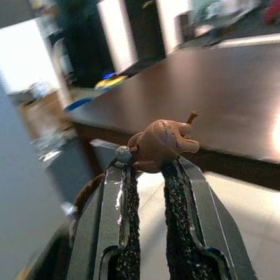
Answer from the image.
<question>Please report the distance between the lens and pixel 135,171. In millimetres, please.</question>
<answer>104 millimetres.</answer>
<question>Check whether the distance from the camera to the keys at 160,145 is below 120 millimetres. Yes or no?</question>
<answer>Yes.</answer>
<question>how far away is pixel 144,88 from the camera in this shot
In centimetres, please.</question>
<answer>91.4 centimetres.</answer>
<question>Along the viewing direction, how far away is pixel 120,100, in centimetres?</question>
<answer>85.6 centimetres.</answer>
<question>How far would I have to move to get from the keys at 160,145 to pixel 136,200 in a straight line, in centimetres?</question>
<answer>2.2 centimetres.</answer>
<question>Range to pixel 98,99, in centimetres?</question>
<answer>92.4 centimetres.</answer>
